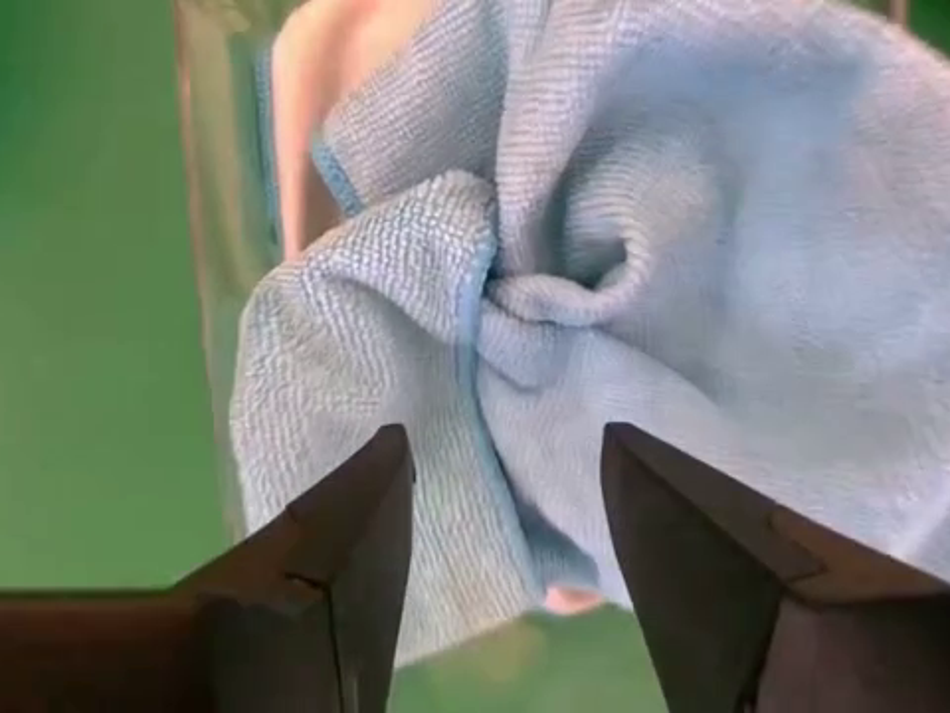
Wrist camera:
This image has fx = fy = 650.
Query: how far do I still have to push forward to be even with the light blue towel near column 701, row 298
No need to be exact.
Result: 6 cm
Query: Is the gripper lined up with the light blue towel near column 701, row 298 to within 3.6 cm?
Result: no
